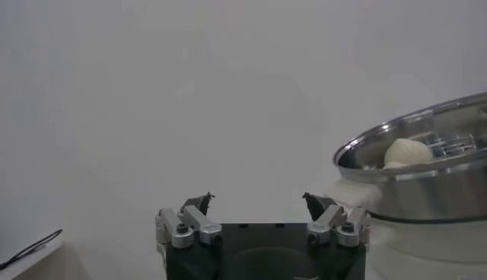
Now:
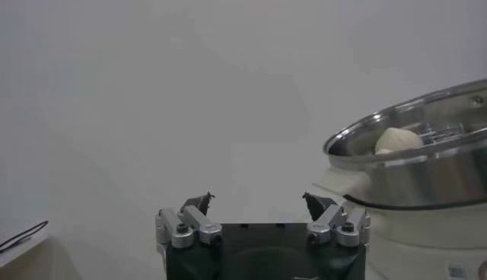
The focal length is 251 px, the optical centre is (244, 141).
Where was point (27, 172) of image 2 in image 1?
[42, 181]
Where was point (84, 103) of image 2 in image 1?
[97, 114]
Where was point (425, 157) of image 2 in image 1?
[436, 172]
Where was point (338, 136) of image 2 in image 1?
[347, 147]
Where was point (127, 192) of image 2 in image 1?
[138, 200]
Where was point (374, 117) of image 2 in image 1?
[383, 127]
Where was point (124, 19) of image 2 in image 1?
[136, 32]
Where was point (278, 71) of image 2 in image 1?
[286, 81]
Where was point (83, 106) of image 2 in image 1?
[96, 117]
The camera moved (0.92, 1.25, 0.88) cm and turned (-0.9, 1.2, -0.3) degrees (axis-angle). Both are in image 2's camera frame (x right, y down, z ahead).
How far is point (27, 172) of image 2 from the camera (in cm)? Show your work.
In image 1: (42, 181)
Lens distortion: small
With the camera's turn undone = (42, 181) rotated by (0.9, -1.2, 0.3) degrees = (33, 177)
Shift in x = 33 - 27 = 6 px, too small to triangulate
Estimated depth ≈ 56.5 cm
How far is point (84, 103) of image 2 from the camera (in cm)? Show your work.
In image 1: (97, 114)
Lens distortion: small
With the camera's turn undone = (97, 114) rotated by (0.9, -1.2, 0.3) degrees = (90, 109)
Shift in x = 90 - 84 = 6 px, too small to triangulate
Estimated depth ≈ 56.8 cm
